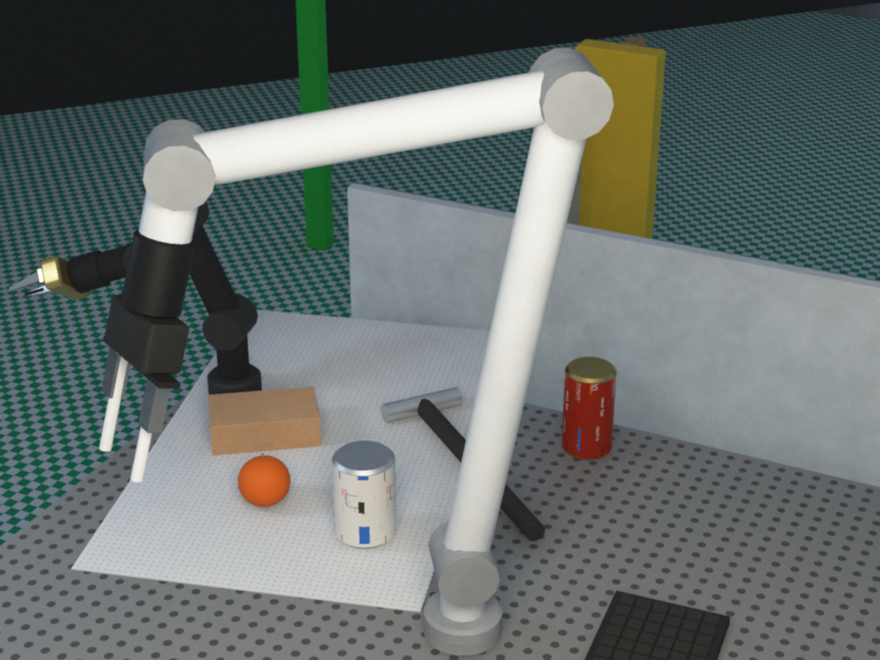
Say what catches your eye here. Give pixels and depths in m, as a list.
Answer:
- hammer (455, 444): 1.985 m
- box (264, 420): 1.997 m

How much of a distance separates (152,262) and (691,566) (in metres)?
0.749

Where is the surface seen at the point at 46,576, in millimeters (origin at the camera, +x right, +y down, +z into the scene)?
(-456, 285, 1777)

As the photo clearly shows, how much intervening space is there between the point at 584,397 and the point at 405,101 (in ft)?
2.149

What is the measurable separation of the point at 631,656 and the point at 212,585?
0.485 meters

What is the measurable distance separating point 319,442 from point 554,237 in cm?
67.0

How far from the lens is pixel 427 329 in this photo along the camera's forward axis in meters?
2.315

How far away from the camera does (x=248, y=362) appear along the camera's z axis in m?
2.113

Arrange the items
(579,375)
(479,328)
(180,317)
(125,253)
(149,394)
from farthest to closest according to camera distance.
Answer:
(180,317) → (479,328) → (125,253) → (579,375) → (149,394)

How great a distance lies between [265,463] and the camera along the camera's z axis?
6.161ft

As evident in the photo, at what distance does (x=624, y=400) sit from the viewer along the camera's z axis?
95.70 inches

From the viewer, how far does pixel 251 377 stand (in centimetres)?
211.5

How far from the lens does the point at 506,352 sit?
150.4 centimetres

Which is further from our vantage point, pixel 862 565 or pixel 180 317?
pixel 180 317

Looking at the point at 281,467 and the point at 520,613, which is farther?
the point at 281,467

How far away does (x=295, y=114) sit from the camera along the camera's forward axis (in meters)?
5.015

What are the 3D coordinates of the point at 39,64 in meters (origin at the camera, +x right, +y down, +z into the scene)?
(-1.299, -0.861, 4.980)

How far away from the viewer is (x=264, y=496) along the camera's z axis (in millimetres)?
1869
